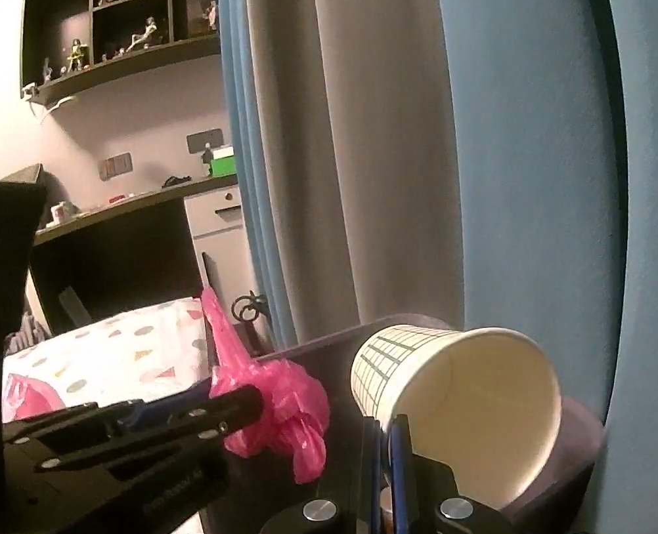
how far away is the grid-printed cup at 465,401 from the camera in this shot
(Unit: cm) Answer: 14.4
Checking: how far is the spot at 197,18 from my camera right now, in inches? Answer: 58.9
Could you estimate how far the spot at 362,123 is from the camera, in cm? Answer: 32.3
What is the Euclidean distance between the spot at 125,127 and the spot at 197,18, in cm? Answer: 60.0
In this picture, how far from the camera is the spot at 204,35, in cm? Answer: 149.2
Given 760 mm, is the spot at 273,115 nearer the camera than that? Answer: Yep
